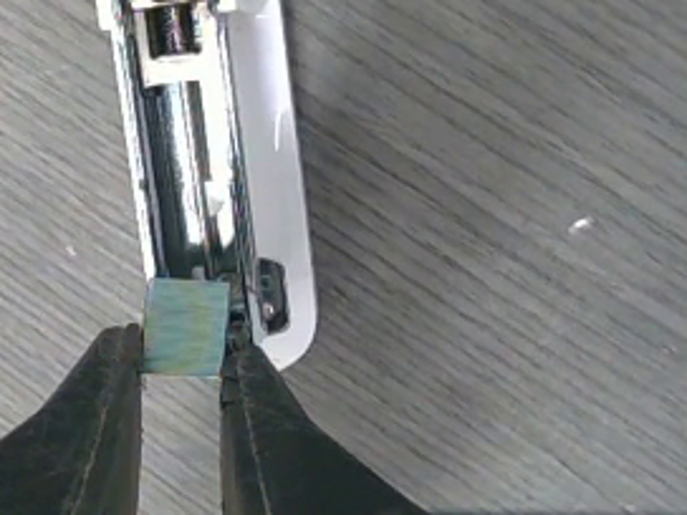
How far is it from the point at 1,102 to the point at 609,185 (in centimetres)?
10.9

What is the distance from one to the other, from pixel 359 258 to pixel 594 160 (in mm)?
43

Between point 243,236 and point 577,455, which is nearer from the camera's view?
point 243,236

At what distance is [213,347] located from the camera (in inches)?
5.66

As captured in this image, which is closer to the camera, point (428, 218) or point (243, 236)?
point (243, 236)

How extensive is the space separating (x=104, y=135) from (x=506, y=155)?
0.233ft

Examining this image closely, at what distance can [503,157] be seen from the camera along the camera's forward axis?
0.17 metres

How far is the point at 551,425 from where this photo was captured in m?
0.18

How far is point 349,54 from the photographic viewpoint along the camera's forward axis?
172mm

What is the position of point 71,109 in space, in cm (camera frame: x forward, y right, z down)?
(17.7, -5.0, -2.7)

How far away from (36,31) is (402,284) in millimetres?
81

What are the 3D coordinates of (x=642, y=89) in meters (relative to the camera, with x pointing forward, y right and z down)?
(0.170, 0.048, -0.028)

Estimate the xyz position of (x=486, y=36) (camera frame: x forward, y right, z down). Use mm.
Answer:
(170, 23, -37)

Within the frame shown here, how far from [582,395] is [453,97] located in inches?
2.25

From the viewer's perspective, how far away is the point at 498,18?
16.9cm

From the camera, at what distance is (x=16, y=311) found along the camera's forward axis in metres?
0.19

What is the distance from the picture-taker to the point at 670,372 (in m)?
0.18

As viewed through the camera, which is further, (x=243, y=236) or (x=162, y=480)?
(x=162, y=480)

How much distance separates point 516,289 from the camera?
178 mm

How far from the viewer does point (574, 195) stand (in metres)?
0.17

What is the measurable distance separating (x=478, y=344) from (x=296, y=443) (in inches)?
3.34
